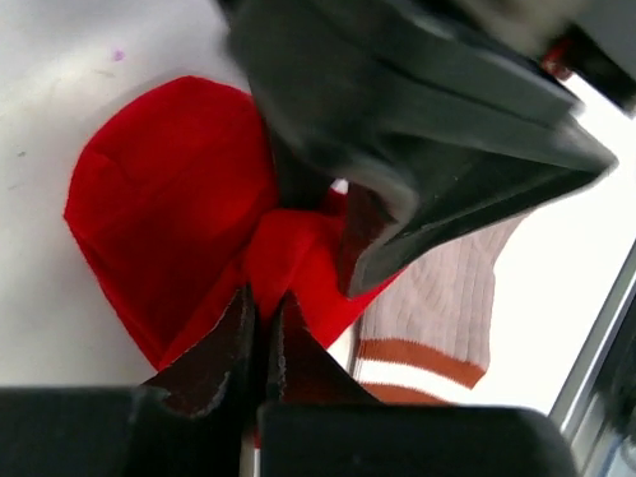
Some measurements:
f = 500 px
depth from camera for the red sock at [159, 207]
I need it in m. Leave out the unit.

0.140

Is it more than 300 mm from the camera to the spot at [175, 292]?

No.

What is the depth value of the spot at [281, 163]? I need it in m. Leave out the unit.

0.145

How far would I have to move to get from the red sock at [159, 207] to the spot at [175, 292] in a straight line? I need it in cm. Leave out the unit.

2.5

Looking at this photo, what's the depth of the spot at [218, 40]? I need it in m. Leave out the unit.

0.166

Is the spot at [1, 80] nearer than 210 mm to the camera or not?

Yes.

